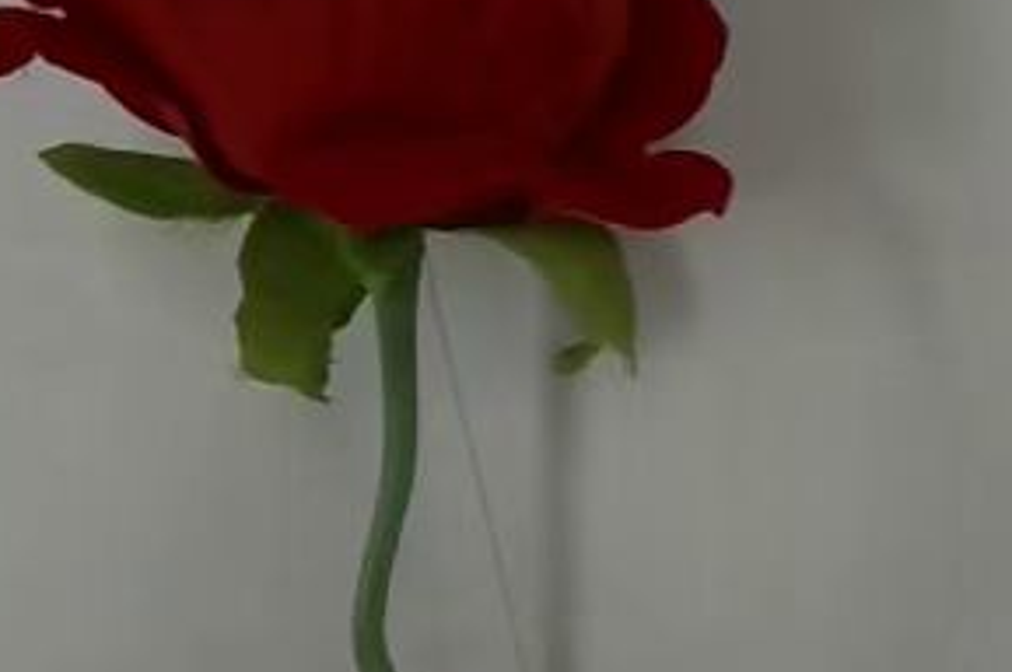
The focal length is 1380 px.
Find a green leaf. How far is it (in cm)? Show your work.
Position in the image: (299, 288)
Opposite edges: (241, 282), (347, 319)
Apparent span = √((347 − 241)² + (319 − 282)²) = 112 px
True span ≈ 1.3 cm
Depth = focal length × true span / apparent span = 1380 × 1.3 / 112 = 16.0 cm
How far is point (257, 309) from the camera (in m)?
0.161
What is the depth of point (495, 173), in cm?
14.7
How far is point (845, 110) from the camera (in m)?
0.188
